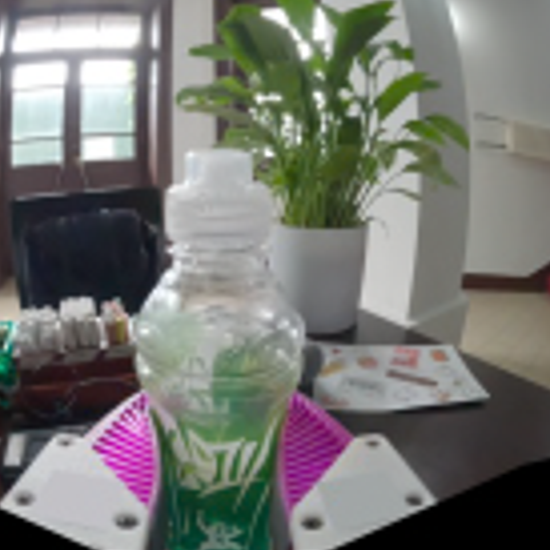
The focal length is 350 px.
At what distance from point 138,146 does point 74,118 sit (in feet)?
2.330

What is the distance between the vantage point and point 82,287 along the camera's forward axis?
75.9 centimetres

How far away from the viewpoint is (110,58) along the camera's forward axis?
2.632 meters

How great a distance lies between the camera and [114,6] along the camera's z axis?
2.454m

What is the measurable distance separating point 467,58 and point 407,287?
8.329 feet

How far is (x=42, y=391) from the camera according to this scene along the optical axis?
27.4 centimetres

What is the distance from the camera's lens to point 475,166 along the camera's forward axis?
256.6 centimetres

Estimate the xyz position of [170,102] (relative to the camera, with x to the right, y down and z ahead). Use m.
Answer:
(-0.899, -1.553, 2.782)

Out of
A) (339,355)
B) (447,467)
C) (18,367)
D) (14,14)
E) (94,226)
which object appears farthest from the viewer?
(14,14)

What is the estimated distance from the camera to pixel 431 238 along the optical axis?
116.1 cm

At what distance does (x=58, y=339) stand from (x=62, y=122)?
3264 mm

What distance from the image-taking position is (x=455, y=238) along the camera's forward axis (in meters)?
1.266

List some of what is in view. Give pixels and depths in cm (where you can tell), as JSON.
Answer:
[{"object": "table", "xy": [507, 435]}, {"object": "clear plastic bottle", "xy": [218, 363]}, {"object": "low tray", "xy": [74, 379], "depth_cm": 30.8}]

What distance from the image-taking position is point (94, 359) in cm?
33.0

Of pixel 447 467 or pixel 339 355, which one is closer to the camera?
pixel 447 467

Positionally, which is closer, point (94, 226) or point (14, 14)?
point (94, 226)

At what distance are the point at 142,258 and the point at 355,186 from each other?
551mm

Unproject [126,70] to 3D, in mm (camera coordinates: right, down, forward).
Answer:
(-1382, -1995, 2765)
